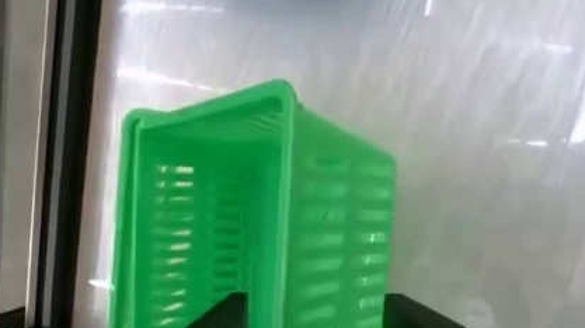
am I lined up on the green basket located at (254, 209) to within 4 centimetres Answer: yes
8.3 centimetres forward along the gripper axis — would that still leave it short of the green basket? Answer: yes
